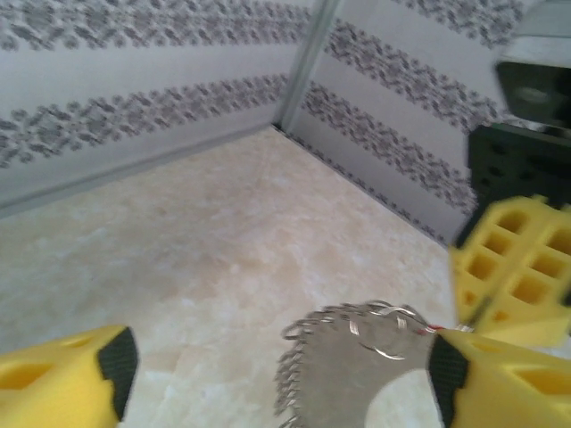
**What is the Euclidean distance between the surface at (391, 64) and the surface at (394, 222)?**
Around 30.4 centimetres

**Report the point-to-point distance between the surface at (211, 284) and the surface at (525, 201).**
Around 34.4 centimetres

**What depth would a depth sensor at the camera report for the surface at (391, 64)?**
Around 67.1 centimetres

